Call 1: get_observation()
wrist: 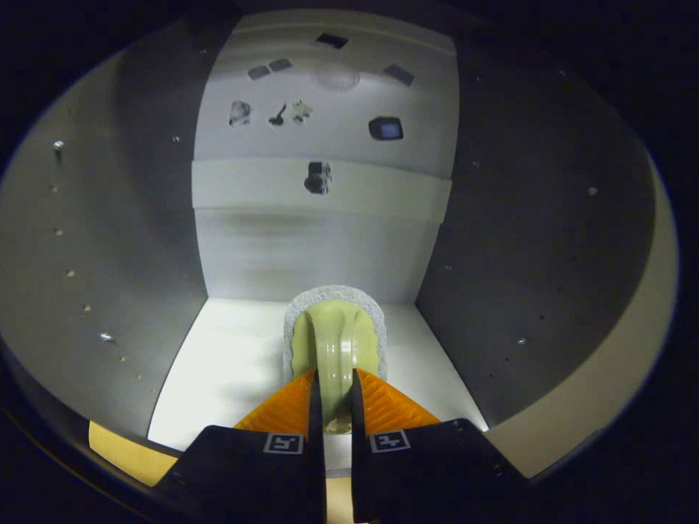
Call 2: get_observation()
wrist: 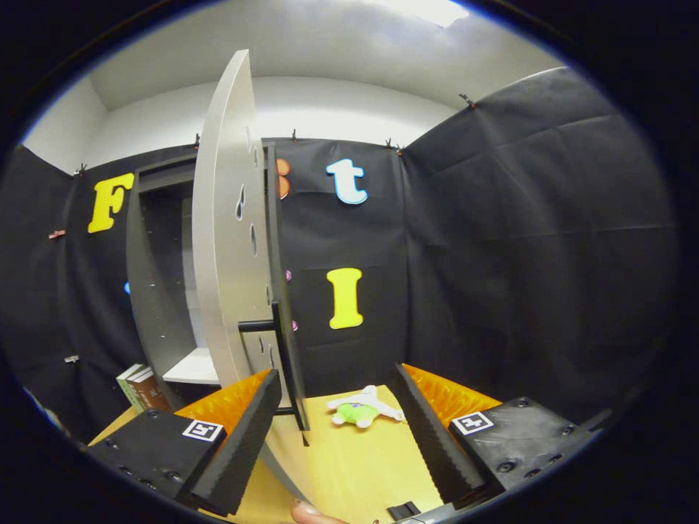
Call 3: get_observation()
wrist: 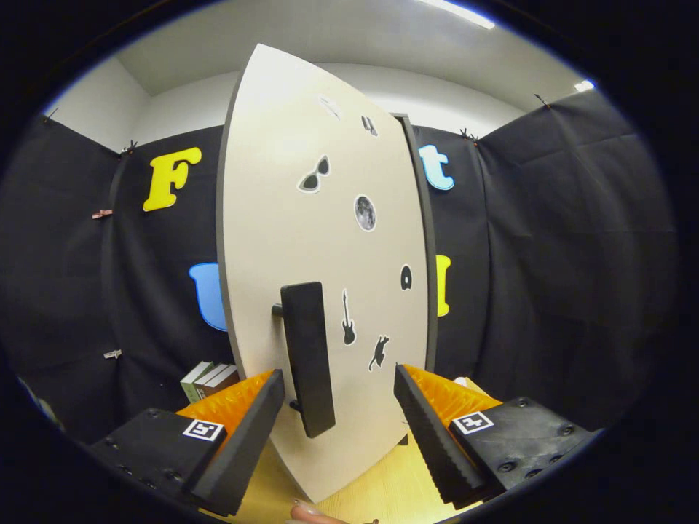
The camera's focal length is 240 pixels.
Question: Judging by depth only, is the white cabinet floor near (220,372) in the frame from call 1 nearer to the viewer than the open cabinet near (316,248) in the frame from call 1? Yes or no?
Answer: yes

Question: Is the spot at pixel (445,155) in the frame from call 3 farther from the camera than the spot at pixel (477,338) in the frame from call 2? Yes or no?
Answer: yes

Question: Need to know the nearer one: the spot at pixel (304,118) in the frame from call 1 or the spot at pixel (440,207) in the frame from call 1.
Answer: the spot at pixel (304,118) in the frame from call 1

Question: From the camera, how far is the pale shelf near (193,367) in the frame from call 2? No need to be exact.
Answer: approx. 20 inches

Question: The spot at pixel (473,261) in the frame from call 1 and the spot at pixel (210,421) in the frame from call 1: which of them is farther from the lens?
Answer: the spot at pixel (473,261) in the frame from call 1

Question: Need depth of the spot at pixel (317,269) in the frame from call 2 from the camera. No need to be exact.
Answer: approx. 43 inches

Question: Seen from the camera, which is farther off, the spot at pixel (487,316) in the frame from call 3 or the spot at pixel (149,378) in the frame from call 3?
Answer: the spot at pixel (487,316) in the frame from call 3

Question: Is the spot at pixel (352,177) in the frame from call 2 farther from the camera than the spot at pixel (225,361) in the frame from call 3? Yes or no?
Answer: yes

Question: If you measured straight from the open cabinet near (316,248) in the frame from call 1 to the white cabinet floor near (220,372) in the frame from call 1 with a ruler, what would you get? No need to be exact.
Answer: approx. 9 inches

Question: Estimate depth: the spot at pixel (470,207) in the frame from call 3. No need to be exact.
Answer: approx. 44 inches

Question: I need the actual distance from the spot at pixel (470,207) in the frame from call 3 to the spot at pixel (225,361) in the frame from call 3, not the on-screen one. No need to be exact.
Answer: approx. 55 inches

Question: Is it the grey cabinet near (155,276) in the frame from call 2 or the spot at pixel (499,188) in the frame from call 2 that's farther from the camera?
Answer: the spot at pixel (499,188) in the frame from call 2

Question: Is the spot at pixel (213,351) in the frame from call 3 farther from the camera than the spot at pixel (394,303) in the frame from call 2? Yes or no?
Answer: no

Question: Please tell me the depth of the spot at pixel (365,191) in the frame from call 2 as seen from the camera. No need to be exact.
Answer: approx. 48 inches

